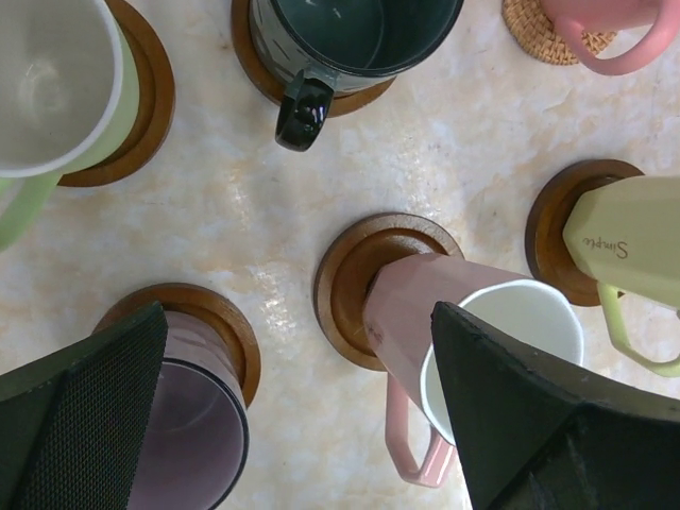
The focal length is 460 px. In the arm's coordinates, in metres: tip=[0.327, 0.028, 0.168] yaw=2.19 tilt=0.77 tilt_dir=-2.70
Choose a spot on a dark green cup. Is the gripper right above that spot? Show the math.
Dark green cup: pixel (351, 32)
Spot straight below the gripper: (258, 257)
Offset right in the picture ≈ 0.054 m
Offset up in the picture ≈ 0.137 m
Picture right, in the arm's axes = (cos(yaw), sin(yaw)) = (cos(2.19), sin(2.19)) = (-0.580, 0.814)
Picture up, in the arm's axes = (-sin(yaw), cos(yaw)) = (-0.814, -0.580)
Move = offset right × picture right + offset up × picture up = 0.054 × (-0.580, 0.814) + 0.137 × (-0.814, -0.580) = (-0.143, -0.036) m
Target = tip + move = (0.327, 0.028) + (-0.143, -0.036) = (0.184, -0.008) m
Distance to move = √((-0.143)² + (-0.036)²) = 0.147 m
Lined up (within 0.02 m)? 0.147 ≥ 0.02, so no
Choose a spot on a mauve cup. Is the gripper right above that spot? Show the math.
Mauve cup: pixel (181, 425)
Spot straight below the gripper: (258, 257)
Offset right in the picture ≈ -0.051 m
Offset up in the picture ≈ -0.106 m
Picture right, in the arm's axes = (cos(yaw), sin(yaw)) = (cos(2.19), sin(2.19)) = (-0.580, 0.814)
Picture up, in the arm's axes = (-sin(yaw), cos(yaw)) = (-0.814, -0.580)
Move = offset right × picture right + offset up × picture up = -0.051 × (-0.580, 0.814) + (-0.106) × (-0.814, -0.580) = (0.116, 0.020) m
Target = tip + move = (0.327, 0.028) + (0.116, 0.020) = (0.443, 0.048) m
Distance to move = √(0.116² + 0.020²) = 0.118 m
Lined up (within 0.02 m)? 0.118 ≥ 0.02, so no
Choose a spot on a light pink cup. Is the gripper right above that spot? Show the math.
Light pink cup: pixel (409, 306)
Spot straight below the gripper: (258, 257)
Offset right in the picture ≈ 0.069 m
Offset up in the picture ≈ -0.016 m
Picture right, in the arm's axes = (cos(yaw), sin(yaw)) = (cos(2.19), sin(2.19)) = (-0.580, 0.814)
Picture up, in the arm's axes = (-sin(yaw), cos(yaw)) = (-0.814, -0.580)
Move = offset right × picture right + offset up × picture up = 0.069 × (-0.580, 0.814) + (-0.016) × (-0.814, -0.580) = (-0.027, 0.065) m
Target = tip + move = (0.327, 0.028) + (-0.027, 0.065) = (0.300, 0.093) m
Distance to move = √((-0.027)² + 0.065²) = 0.070 m
Lined up (within 0.02 m)? 0.070 ≥ 0.02, so no
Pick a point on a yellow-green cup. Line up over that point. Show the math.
Yellow-green cup: pixel (0, 85)
Spot straight below the gripper: (258, 257)
Offset right in the picture ≈ -0.126 m
Offset up in the picture ≈ 0.090 m
Picture right, in the arm's axes = (cos(yaw), sin(yaw)) = (cos(2.19), sin(2.19)) = (-0.580, 0.814)
Picture up, in the arm's axes = (-sin(yaw), cos(yaw)) = (-0.814, -0.580)
Move = offset right × picture right + offset up × picture up = -0.126 × (-0.580, 0.814) + 0.090 × (-0.814, -0.580) = (0.000, -0.155) m
Target = tip + move = (0.327, 0.028) + (0.000, -0.155) = (0.327, -0.127) m
Distance to move = √(0.000² + (-0.155)²) = 0.155 m
Already lined up (within 0.02 m)? 0.155 ≥ 0.02, so no
